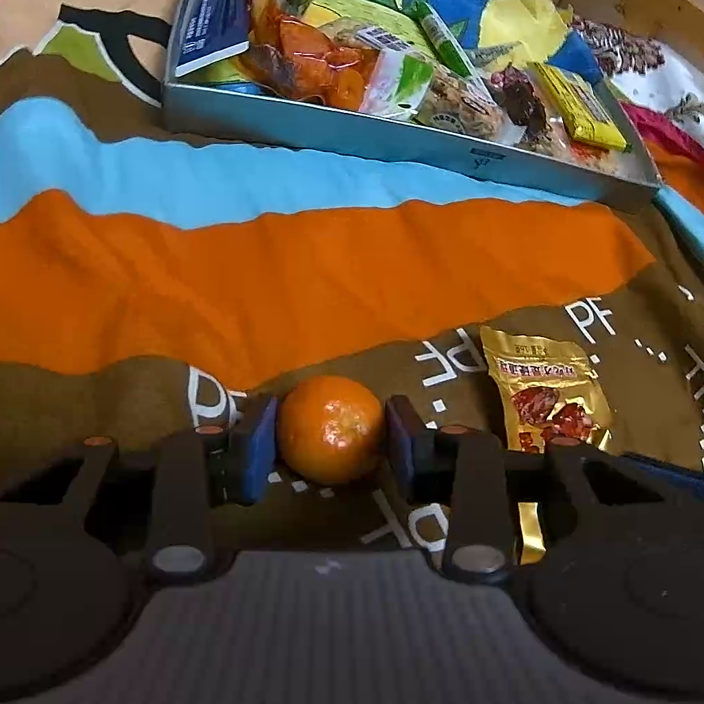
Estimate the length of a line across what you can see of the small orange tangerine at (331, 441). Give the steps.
Real size: about 3.2 cm
Edge pixels: (331, 375), (331, 486)
Size in pixels = 486 - 375 = 111 px
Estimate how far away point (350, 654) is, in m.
0.04
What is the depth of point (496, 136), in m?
0.29
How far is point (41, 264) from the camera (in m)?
0.15
